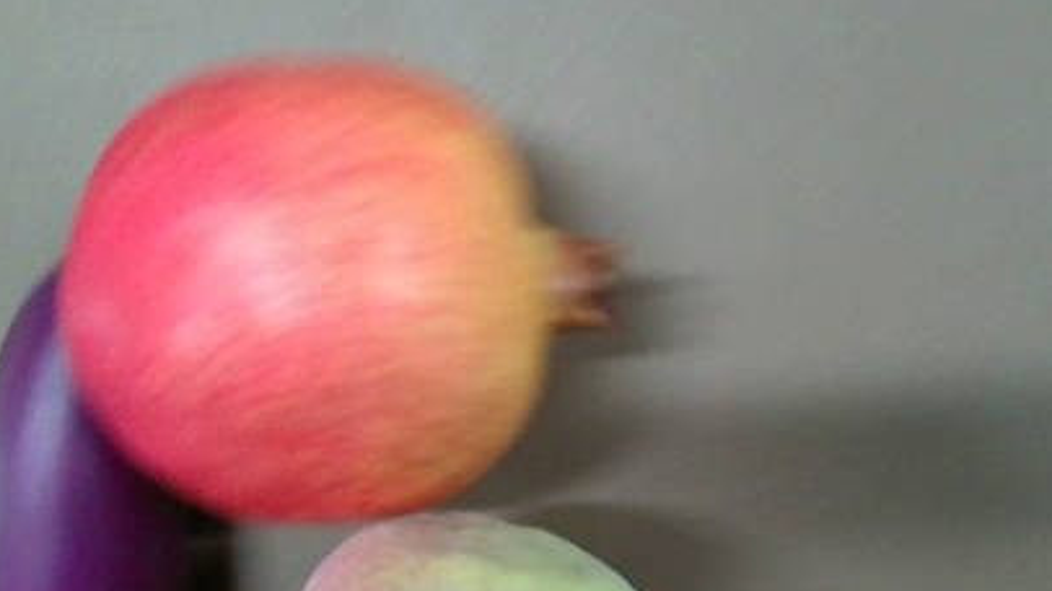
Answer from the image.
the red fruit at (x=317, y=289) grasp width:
77 millimeters.
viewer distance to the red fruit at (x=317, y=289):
139 millimeters.
